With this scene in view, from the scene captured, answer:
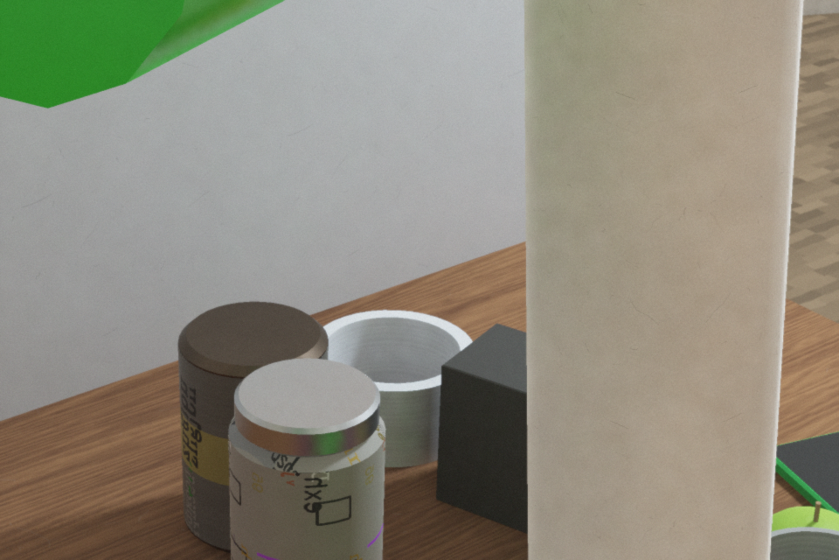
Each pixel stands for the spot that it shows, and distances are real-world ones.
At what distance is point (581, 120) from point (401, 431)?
0.48 metres

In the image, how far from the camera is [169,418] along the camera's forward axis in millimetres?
1024

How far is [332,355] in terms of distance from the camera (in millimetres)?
1026

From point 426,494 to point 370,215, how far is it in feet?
0.79

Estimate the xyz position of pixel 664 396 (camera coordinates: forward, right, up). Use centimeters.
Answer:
(54.6, 7.4, -3.5)

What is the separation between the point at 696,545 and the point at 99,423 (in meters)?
0.52

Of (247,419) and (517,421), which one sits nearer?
(247,419)

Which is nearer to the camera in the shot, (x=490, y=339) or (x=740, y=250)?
(x=740, y=250)

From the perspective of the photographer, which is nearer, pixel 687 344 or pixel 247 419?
pixel 687 344

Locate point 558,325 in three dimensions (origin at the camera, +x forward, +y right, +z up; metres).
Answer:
(0.555, 0.043, -0.014)

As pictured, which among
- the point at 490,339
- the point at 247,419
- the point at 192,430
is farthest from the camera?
the point at 490,339

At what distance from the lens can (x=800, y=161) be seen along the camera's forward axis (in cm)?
380.7

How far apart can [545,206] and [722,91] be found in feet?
0.22

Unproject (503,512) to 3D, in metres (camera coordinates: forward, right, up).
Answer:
(0.935, 0.044, -0.120)

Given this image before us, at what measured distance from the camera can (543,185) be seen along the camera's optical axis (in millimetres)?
541

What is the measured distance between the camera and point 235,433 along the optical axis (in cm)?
81.3

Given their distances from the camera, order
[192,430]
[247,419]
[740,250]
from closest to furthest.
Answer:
[740,250], [247,419], [192,430]

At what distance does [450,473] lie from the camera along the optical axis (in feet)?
3.10

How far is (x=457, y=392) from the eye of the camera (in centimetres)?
92.2

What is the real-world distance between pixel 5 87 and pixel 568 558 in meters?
0.27

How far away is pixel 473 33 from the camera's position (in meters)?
1.14

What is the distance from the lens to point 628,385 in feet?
1.79

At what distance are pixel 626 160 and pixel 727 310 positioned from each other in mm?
58
